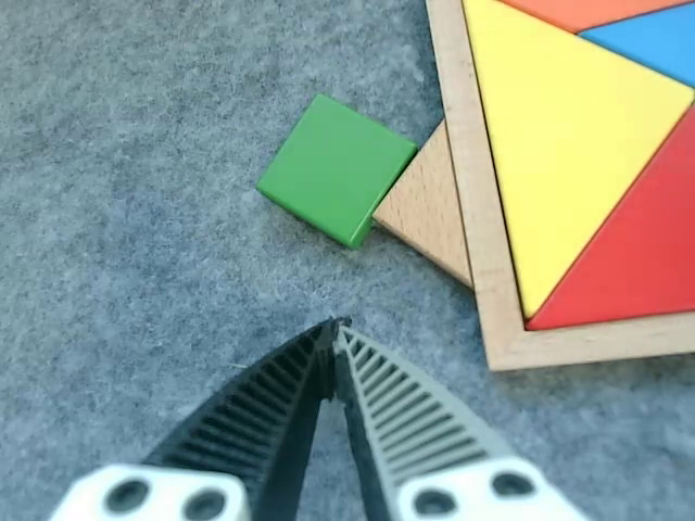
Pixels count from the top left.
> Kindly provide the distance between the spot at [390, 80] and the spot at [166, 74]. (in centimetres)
around 8.3 cm
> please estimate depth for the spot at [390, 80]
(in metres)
around 0.153 m
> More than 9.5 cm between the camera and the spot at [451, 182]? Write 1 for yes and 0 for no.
1
